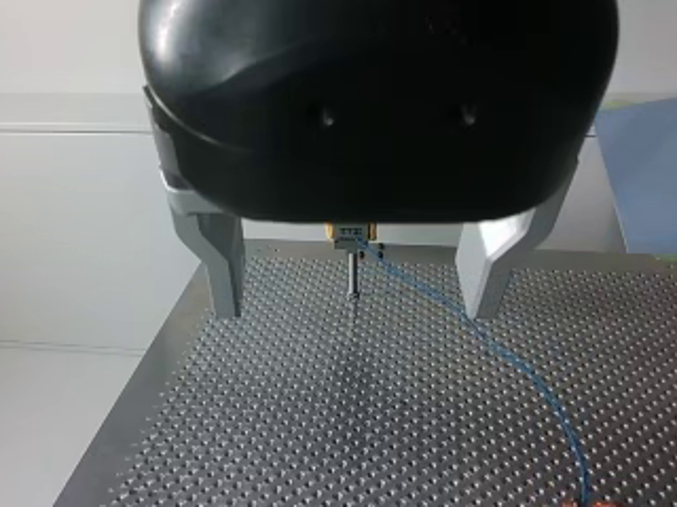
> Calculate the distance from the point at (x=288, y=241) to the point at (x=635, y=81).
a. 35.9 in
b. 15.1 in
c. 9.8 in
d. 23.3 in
a
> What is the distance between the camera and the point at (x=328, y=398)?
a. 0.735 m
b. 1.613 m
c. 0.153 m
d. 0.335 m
a
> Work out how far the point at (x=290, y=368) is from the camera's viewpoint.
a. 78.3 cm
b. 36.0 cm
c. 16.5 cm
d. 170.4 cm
a
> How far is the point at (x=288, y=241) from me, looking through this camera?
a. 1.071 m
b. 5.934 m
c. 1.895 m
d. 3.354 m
a
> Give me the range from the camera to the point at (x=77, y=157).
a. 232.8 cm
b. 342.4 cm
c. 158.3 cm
c
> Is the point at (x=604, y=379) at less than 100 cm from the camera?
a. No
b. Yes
b
